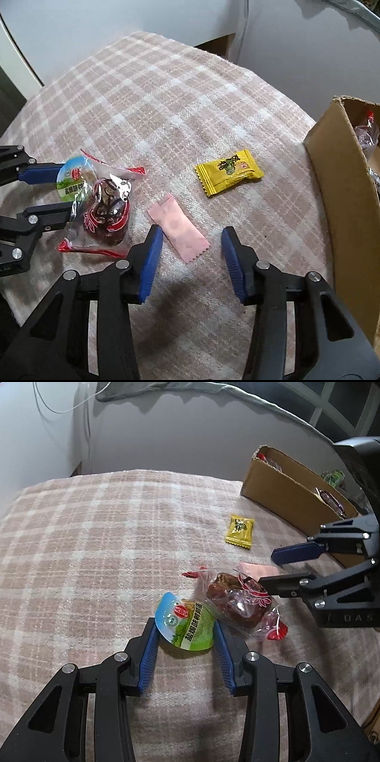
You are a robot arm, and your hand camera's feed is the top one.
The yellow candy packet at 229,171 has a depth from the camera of 13.1 centimetres.
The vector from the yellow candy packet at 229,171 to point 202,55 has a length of 17.6 centimetres.
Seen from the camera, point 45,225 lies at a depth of 9.2 centimetres.
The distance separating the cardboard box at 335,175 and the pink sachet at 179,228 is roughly 12.6 centimetres.
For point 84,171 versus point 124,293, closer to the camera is point 124,293.
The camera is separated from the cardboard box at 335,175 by 10.4 centimetres.
